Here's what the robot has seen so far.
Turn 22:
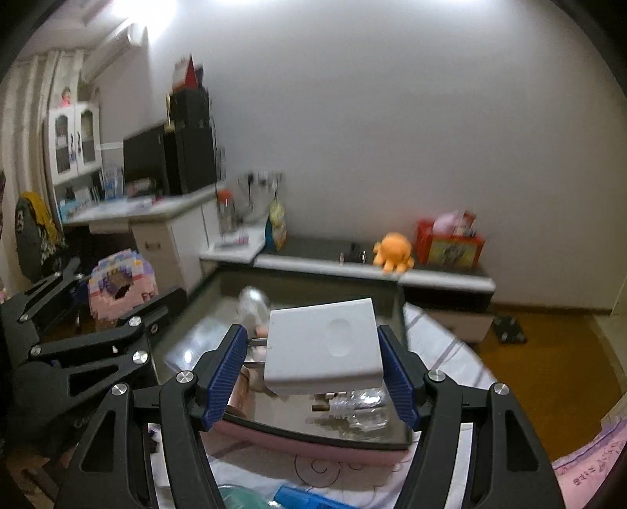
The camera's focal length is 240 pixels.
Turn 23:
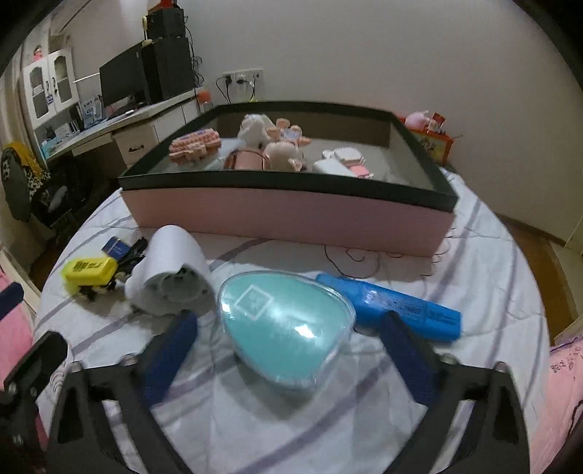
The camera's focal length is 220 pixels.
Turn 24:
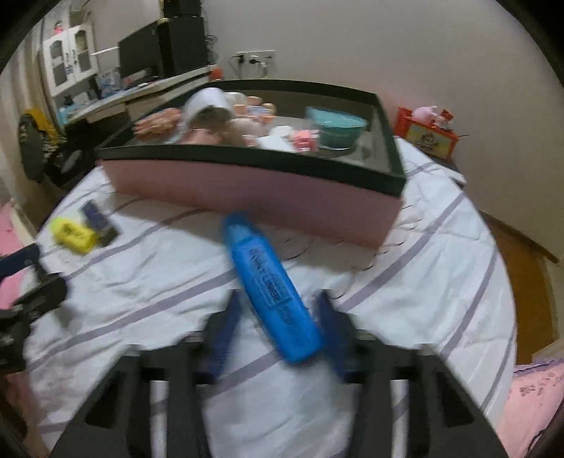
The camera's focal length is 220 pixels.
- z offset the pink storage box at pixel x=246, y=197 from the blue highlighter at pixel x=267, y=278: 2.9 centimeters
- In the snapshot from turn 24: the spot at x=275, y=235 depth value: 15.1 centimeters
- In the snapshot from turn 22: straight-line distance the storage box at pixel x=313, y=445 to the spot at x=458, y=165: 132.5 centimeters
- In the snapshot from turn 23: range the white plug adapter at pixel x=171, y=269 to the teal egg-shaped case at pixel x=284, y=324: 6.1 centimeters
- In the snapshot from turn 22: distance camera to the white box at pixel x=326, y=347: 9.5 centimeters
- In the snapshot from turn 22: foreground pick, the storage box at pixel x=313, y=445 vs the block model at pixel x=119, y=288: The block model
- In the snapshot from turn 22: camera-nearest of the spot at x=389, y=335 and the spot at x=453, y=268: The spot at x=389, y=335
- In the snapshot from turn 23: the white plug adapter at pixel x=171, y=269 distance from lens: 10.0 centimeters
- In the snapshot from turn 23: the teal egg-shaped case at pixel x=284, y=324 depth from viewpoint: 9.9 centimeters
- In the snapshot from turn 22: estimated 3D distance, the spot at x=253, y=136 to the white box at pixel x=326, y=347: 134.4 centimeters
